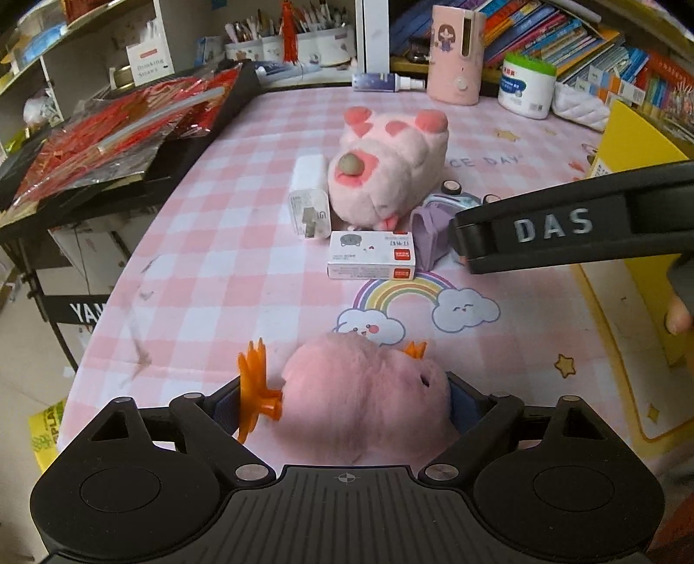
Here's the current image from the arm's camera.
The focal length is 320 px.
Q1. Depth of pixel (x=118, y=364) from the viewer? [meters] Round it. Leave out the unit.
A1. 0.18

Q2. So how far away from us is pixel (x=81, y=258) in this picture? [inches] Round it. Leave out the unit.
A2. 36

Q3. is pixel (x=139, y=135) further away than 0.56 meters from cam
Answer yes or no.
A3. no

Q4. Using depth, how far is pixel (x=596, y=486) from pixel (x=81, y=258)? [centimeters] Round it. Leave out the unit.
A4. 139

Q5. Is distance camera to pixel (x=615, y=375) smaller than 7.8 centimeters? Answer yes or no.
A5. no

